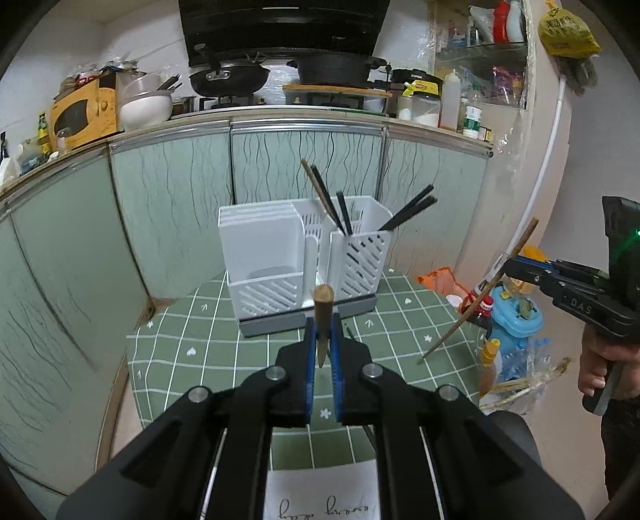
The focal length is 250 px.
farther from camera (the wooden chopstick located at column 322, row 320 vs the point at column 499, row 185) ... The point at column 499, row 185.
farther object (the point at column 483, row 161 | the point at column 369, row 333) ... The point at column 483, row 161.
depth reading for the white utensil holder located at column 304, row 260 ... 33.1 cm.
